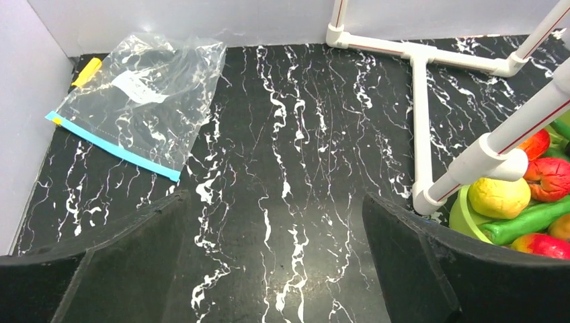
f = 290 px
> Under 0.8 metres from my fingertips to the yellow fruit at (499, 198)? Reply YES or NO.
YES
